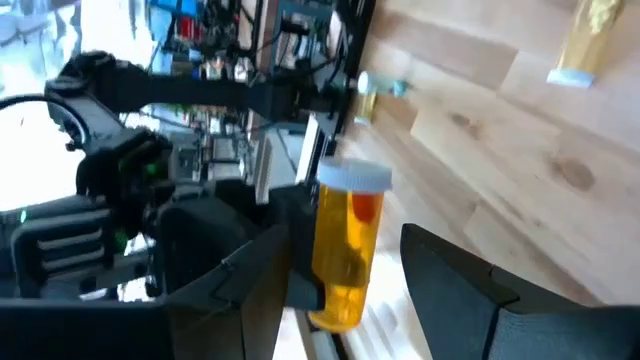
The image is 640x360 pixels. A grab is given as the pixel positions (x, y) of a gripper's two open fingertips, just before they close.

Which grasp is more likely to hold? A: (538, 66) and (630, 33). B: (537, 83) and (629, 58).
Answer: B

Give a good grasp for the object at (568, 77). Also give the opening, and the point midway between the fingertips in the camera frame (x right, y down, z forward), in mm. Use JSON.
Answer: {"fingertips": [[570, 100], [585, 50]], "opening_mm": 35, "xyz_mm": [186, -77, 232]}

